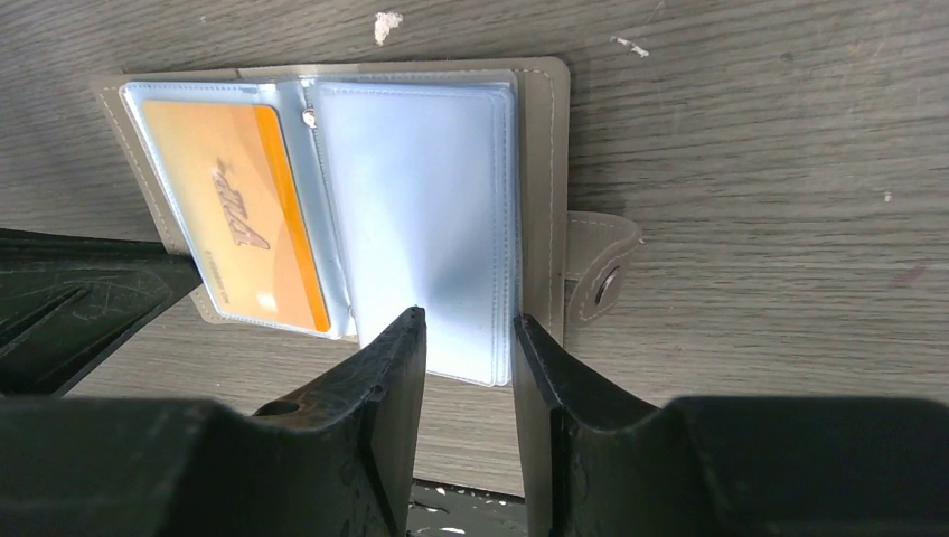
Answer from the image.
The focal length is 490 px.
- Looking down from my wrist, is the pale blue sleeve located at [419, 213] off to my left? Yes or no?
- yes
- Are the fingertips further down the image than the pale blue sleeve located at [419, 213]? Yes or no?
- yes
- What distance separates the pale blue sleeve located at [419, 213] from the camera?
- around 5.5 inches
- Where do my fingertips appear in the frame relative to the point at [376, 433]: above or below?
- above
